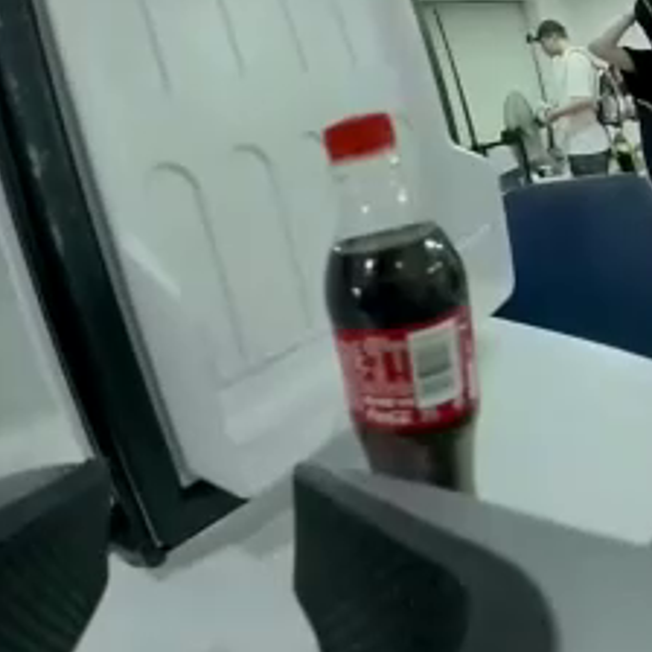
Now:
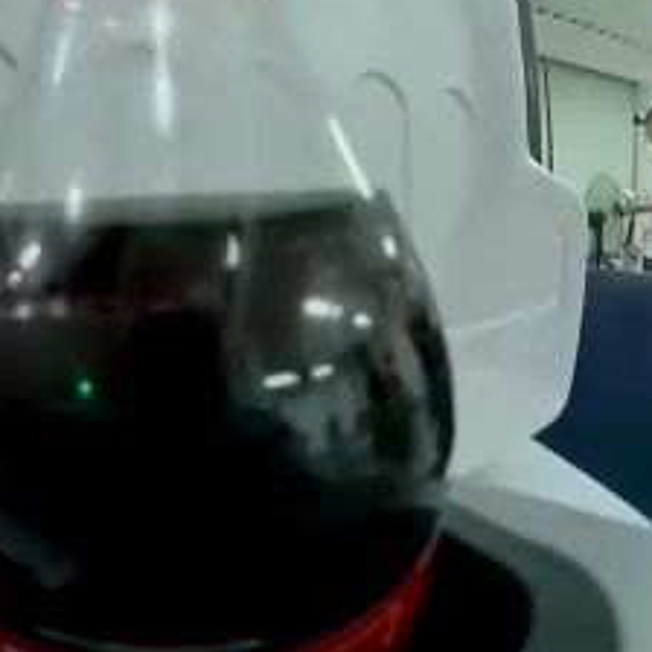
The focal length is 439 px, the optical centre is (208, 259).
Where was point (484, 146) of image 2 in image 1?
[422, 144]
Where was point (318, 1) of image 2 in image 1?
[317, 87]
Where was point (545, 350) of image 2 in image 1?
[490, 260]
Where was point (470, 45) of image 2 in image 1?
[400, 79]
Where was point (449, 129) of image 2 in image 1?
[400, 138]
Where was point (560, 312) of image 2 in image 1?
[493, 231]
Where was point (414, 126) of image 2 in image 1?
hidden
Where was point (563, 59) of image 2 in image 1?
out of view
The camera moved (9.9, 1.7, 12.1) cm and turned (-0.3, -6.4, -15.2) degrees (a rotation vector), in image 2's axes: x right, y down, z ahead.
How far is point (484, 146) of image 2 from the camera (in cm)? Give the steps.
In image 1: (422, 144)
Lens distortion: too large to triangulate
Depth by eye ≈ 23.0 cm
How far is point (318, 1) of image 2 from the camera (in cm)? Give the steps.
In image 1: (317, 87)
Lens distortion: too large to triangulate
Depth by eye ≈ 18.4 cm
